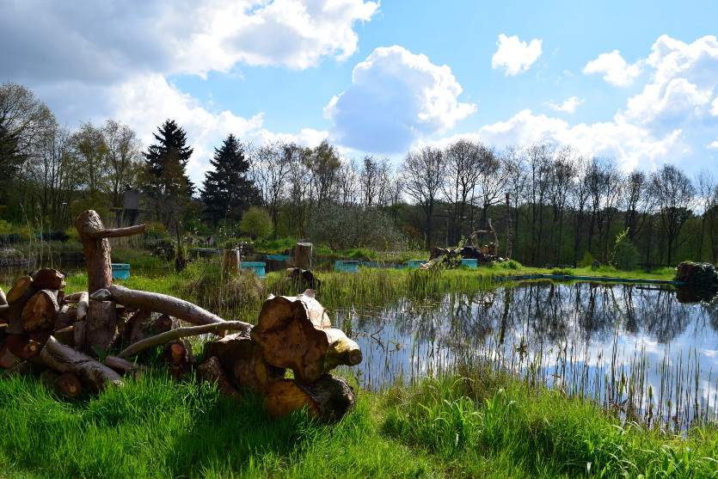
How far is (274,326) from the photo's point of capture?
2.72m

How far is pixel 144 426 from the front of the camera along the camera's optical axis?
95.3 inches

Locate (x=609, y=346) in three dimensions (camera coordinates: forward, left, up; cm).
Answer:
(676, -372, -158)

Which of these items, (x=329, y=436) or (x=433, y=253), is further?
(x=433, y=253)

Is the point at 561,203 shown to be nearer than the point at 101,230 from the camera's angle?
No

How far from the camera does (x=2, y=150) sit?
21.7 m

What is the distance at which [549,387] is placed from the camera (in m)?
4.33

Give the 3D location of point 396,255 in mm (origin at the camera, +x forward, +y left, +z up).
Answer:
(19453, -1619, -699)

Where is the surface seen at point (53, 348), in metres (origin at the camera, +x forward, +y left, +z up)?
(3.01, 2.02, -0.72)

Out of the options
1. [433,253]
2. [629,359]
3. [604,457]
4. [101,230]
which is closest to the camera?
[604,457]

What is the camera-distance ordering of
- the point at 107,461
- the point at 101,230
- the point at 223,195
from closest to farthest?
the point at 107,461
the point at 101,230
the point at 223,195

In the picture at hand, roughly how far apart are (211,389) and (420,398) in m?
1.57

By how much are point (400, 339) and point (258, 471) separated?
4426 millimetres

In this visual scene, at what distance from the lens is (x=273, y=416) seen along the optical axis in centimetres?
262

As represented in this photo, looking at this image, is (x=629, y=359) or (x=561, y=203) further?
(x=561, y=203)

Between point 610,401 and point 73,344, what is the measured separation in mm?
4299

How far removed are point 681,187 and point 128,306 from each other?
3362cm

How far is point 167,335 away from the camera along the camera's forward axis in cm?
304

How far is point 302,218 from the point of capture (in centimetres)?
3375

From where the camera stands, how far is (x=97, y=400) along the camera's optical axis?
108 inches

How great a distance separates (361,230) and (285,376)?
19.1m

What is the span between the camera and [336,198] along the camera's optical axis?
33.9 metres

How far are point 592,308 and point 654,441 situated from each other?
8685 mm
